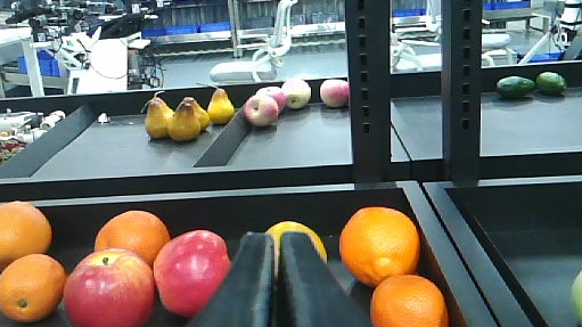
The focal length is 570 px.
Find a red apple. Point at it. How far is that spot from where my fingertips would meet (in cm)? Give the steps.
Where the fingertips would meet: at (278, 275), depth ≈ 12.0 cm
Red apple: at (108, 299), depth ≈ 57.2 cm
Ahead = object depth − fingertip depth = 57.2 − 12.0 = 45.2 cm
Right of the fingertips ≈ -17.0 cm
Down from the fingertips ≈ 13.6 cm
Distance = √(ahead² + right² + down²) = √(45.2² + (-17.0)² + 13.6²) = 50.2 cm
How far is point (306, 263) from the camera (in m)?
0.102
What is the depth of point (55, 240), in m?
0.825
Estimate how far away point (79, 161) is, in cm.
122.0
